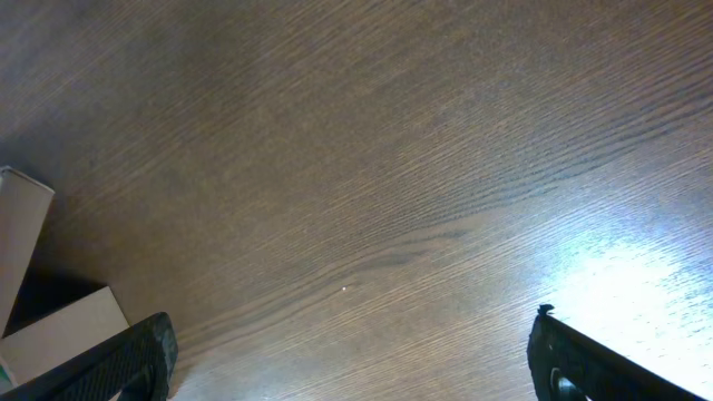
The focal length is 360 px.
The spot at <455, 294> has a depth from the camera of 30 cm.
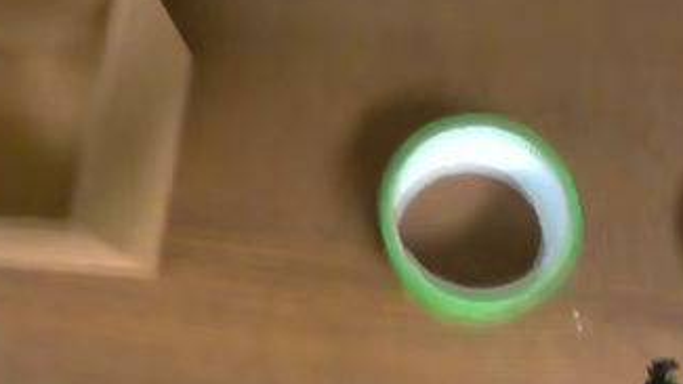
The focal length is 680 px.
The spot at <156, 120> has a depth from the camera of 35 cm.
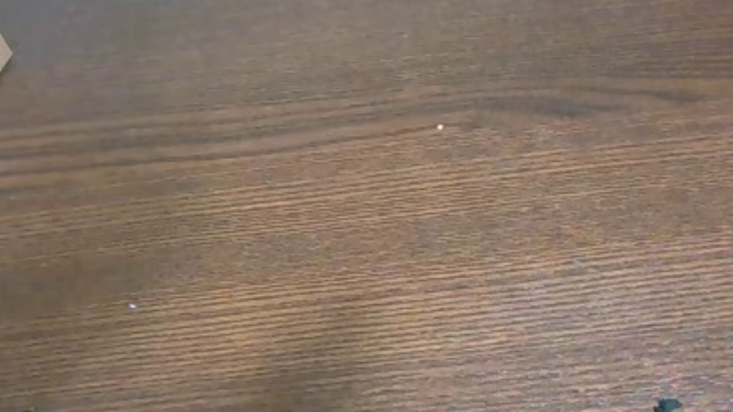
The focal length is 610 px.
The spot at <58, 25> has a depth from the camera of 31 cm.
